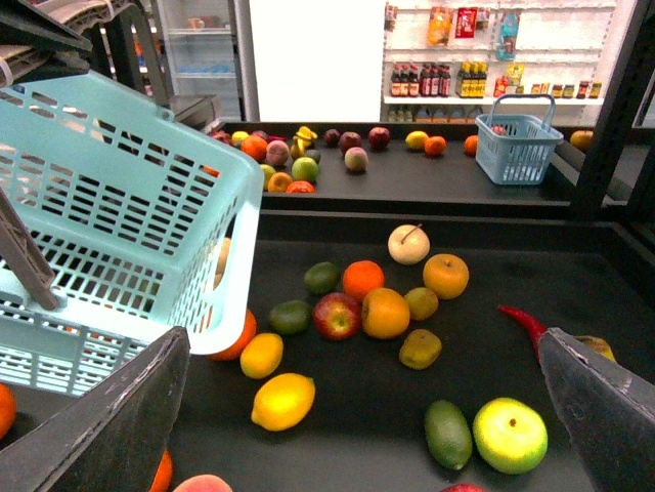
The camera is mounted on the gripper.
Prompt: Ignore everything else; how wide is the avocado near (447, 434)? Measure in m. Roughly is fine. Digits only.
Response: 0.05

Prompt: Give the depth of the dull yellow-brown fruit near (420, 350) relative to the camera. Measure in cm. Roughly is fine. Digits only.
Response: 63

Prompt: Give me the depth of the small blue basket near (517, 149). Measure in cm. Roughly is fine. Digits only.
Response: 123

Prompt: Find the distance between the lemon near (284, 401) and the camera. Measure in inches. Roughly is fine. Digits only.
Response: 21

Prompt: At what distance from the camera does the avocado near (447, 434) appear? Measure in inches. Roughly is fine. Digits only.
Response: 20

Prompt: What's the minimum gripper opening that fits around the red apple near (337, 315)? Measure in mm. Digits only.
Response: 78

